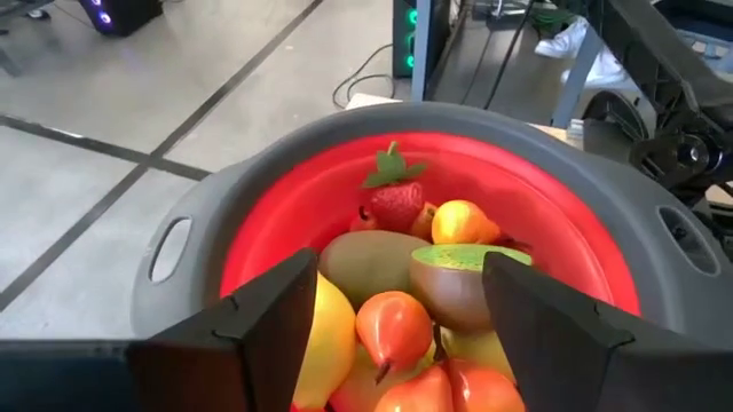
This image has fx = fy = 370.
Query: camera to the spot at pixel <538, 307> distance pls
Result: roughly 0.077 m
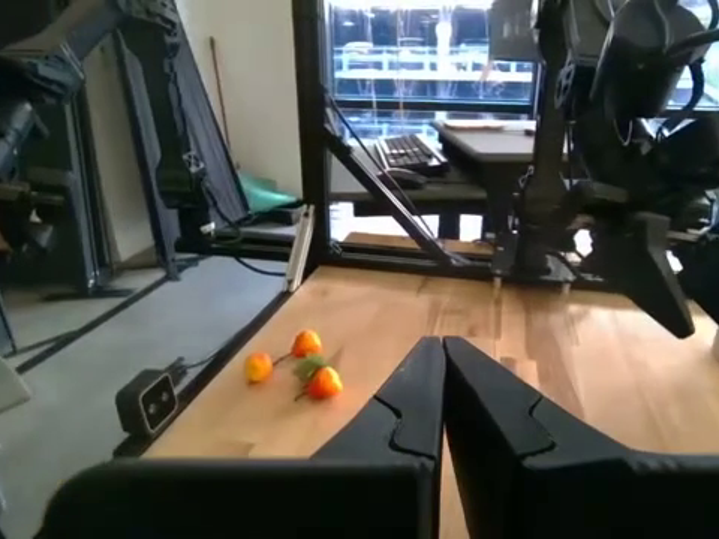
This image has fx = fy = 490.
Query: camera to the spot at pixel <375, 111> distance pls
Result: roughly 3.738 m
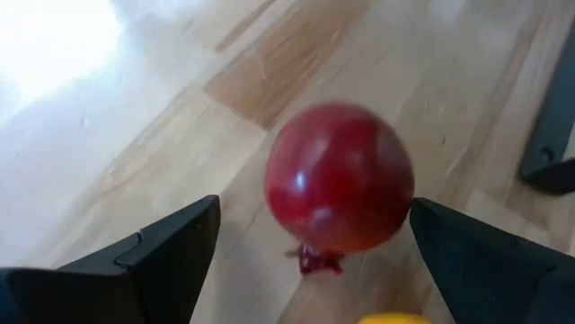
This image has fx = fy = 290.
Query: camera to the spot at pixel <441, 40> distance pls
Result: roughly 0.157 m
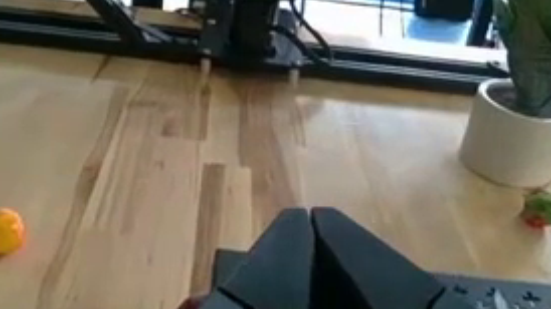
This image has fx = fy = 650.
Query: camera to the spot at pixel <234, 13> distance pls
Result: roughly 0.770 m
